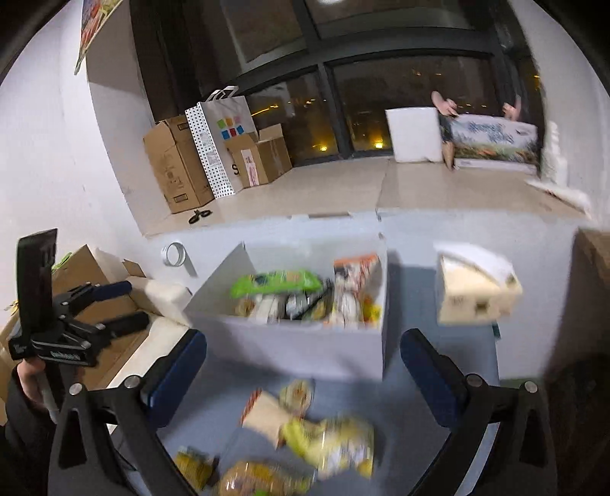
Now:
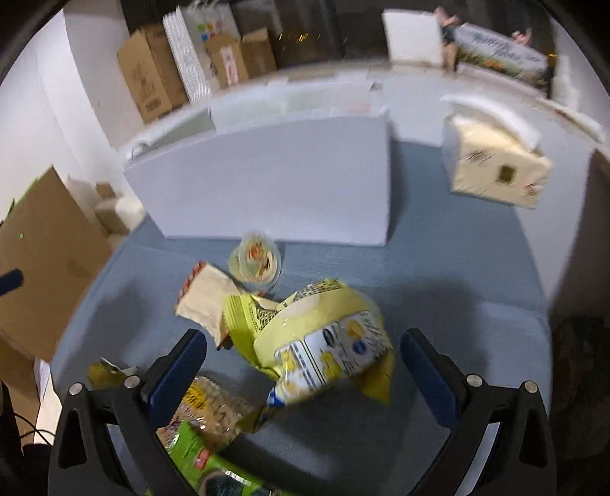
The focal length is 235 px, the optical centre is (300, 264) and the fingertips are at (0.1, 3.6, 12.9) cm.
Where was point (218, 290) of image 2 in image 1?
[274, 413]
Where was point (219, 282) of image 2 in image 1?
[274, 408]
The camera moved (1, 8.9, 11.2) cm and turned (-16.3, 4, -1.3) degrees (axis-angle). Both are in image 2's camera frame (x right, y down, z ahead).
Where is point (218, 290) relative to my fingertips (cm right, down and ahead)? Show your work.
Same point in image 1: (274, 413)
Lens distortion: too large to triangulate
Estimated depth ≈ 18.2 cm
Right of the camera ≈ -6.6 cm
Down from the camera ≈ 2.1 cm
From the fingertips = (right, down, depth) − fingertips = (-6.6, 2.1, 18.2) − (0.1, 3.6, 12.9) = (-6.7, -1.5, 5.3) cm
Between the fingers? no
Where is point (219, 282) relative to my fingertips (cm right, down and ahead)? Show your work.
Same point in image 1: (274, 408)
Lens distortion: too large to triangulate
Estimated depth ≈ 18.8 cm
Right of the camera ≈ -6.7 cm
Down from the camera ≈ 1.5 cm
From the fingertips = (right, down, depth) − fingertips = (-6.7, 1.5, 18.8) − (0.1, 3.6, 12.9) = (-6.8, -2.1, 5.9) cm
Between the fingers? no
